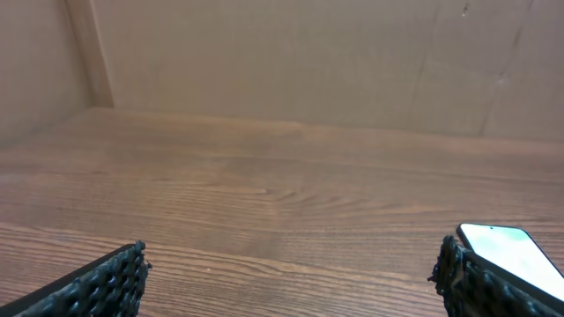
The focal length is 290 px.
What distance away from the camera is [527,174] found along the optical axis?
45.4 cm

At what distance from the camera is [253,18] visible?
0.544 meters

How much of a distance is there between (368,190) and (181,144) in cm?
33.5

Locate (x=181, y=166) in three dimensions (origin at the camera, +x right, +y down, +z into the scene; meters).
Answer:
(-0.161, 0.012, 0.457)

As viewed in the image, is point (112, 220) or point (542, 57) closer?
point (112, 220)

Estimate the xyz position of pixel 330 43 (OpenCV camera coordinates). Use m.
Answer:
(0.091, -0.220, 0.545)

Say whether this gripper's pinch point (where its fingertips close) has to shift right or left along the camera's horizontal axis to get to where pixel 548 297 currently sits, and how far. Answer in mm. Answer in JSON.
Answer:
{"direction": "right", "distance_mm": 59}

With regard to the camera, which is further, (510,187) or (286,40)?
(286,40)

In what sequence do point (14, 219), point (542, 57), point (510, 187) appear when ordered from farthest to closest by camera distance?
point (542, 57) → point (510, 187) → point (14, 219)

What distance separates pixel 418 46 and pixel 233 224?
45.9 cm

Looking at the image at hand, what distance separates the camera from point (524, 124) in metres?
0.561

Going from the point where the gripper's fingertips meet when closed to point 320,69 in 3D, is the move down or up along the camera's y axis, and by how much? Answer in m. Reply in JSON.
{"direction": "up", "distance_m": 0.213}

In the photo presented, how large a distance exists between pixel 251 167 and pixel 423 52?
0.383 m

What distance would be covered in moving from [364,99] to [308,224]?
1.114 feet

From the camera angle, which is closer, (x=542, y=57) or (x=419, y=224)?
(x=419, y=224)

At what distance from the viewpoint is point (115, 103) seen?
2.198ft

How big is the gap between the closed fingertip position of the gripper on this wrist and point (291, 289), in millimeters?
199

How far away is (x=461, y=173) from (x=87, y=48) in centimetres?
77.4

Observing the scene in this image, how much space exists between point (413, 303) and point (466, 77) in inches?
18.06

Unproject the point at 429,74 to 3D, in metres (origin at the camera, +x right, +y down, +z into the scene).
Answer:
(0.281, -0.162, 0.545)

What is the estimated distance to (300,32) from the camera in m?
0.543

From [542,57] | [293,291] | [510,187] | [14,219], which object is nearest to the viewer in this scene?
[293,291]

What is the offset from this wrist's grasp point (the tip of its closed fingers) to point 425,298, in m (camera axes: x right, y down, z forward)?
(0.134, 0.097, 0.170)

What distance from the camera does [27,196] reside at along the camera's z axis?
38.3 centimetres

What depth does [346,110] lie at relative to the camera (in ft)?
1.970

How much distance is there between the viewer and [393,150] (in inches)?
20.38

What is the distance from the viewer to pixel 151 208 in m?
0.369
